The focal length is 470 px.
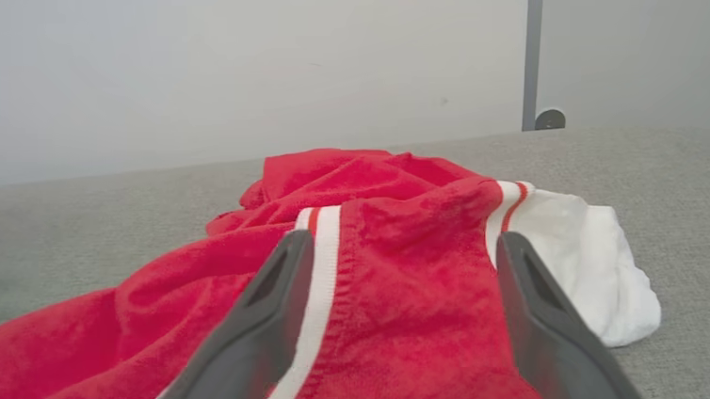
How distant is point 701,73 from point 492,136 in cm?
40.2

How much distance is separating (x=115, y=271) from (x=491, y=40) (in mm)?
471

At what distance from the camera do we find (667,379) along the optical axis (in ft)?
0.630

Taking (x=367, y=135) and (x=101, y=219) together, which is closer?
(x=101, y=219)

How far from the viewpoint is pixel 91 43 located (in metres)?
0.569

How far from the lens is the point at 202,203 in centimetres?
38.5

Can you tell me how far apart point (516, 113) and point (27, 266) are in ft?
1.781

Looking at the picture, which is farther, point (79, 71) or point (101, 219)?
point (79, 71)

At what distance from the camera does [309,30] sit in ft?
1.825

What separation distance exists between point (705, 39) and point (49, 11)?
2.633ft

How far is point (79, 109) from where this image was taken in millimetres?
613

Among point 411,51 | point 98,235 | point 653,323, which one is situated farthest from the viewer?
point 411,51

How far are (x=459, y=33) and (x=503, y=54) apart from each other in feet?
0.206

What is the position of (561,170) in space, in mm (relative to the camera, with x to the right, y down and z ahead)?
(158, -22, 343)

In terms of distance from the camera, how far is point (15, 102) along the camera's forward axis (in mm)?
607

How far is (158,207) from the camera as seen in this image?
15.33 inches

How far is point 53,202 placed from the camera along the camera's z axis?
43.4 centimetres

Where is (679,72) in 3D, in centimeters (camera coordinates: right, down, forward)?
(43.8, -17.2, 58.4)

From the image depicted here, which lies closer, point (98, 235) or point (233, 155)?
point (98, 235)

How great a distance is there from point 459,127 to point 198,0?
0.350 metres

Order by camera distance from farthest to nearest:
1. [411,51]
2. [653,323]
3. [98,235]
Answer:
1. [411,51]
2. [98,235]
3. [653,323]

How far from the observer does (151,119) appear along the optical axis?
0.618 metres

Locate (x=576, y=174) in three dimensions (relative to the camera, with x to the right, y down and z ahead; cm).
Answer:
(16.7, -1.9, 33.5)
